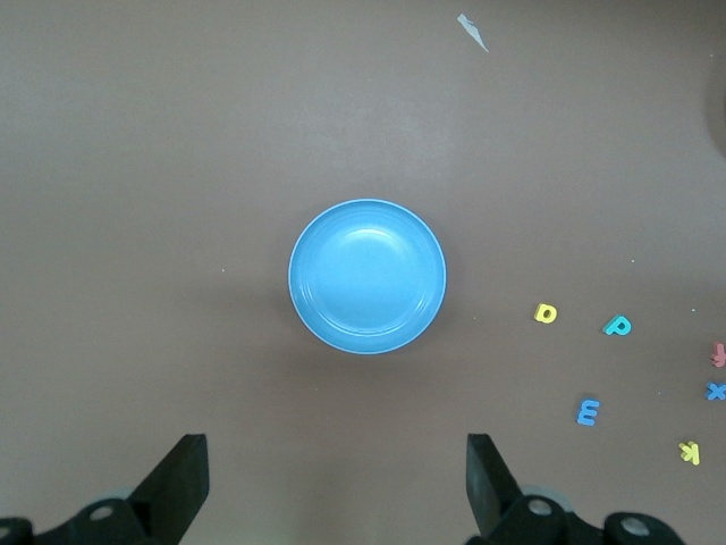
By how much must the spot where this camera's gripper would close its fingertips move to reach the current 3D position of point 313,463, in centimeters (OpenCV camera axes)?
(-6.4, 20.0, 45.3)

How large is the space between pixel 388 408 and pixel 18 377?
0.507 meters

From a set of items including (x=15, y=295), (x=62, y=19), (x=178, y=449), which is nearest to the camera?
(x=178, y=449)

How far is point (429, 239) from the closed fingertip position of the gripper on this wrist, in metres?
0.409

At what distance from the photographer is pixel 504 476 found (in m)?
0.119

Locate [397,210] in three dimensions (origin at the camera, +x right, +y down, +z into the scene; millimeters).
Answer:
(38, -82, 542)

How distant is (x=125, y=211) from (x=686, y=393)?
79.5cm

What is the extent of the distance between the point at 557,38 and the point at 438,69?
0.149 m

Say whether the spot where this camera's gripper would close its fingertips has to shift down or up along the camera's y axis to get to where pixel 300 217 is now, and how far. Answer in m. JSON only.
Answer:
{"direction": "up", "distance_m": 0.139}

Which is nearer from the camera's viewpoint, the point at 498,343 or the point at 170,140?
the point at 170,140

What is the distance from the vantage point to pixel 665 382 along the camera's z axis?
1.978 feet

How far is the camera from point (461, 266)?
574mm

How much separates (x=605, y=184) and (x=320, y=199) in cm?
36.4

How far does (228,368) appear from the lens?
594mm

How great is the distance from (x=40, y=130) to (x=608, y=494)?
90.9 centimetres

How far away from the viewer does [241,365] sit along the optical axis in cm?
59.4

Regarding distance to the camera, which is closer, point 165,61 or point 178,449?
point 178,449

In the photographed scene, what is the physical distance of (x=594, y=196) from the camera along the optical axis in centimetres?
56.1

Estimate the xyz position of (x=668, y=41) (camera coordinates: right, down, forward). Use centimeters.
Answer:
(36.8, -28.8, 53.2)

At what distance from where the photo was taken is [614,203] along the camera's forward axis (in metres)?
0.562

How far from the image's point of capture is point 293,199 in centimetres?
55.9

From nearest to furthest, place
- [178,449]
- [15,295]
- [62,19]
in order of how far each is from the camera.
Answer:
1. [178,449]
2. [62,19]
3. [15,295]

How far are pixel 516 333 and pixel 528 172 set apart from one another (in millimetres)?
211

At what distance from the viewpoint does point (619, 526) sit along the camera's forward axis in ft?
0.314

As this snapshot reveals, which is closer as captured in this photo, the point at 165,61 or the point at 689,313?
the point at 165,61

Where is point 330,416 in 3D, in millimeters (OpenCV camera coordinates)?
(-49, 191, 606)

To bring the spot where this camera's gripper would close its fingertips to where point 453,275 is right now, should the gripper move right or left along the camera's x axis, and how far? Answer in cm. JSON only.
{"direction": "right", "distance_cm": 12.4}
